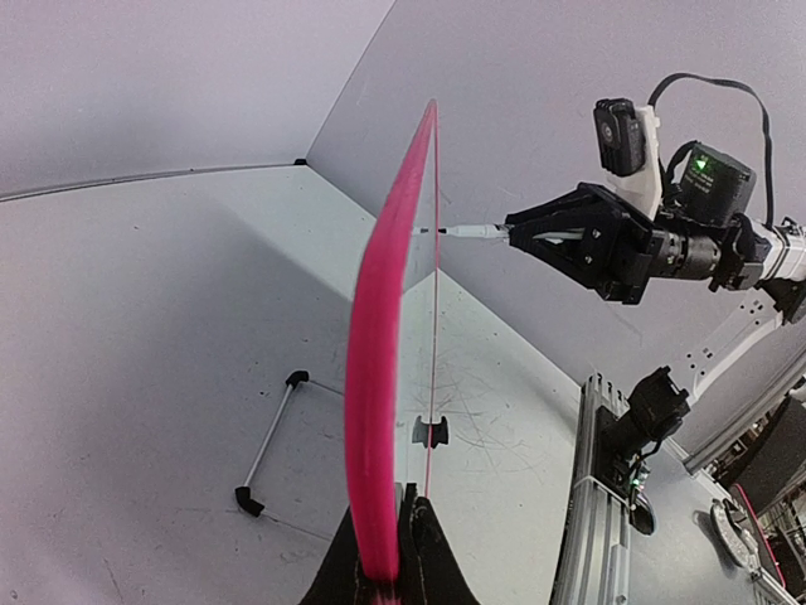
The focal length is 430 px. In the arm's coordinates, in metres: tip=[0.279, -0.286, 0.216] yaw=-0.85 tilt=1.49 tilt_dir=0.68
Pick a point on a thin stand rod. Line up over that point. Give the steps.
Thin stand rod: pixel (266, 444)
Going straight down, the gripper lands: below the image
Offset right in the image ~ -0.004 m
Offset up in the image ~ 0.168 m
Image right, in the arm's axes = (cos(yaw), sin(yaw)) = (cos(-0.85), sin(-0.85)) = (0.660, -0.751)
Image up, in the arm's axes = (-sin(yaw), cos(yaw)) = (0.751, 0.660)
Move = offset right * image right + offset up * image up = -0.004 * (0.660, -0.751) + 0.168 * (0.751, 0.660) = (0.124, 0.114) m
New position = tip + move = (0.279, -0.286) + (0.124, 0.114) = (0.403, -0.172) m
Length of the move = sqrt(0.124**2 + 0.114**2) = 0.168 m
Lined up before moving (within 0.02 m)? 0.168 >= 0.02, so no
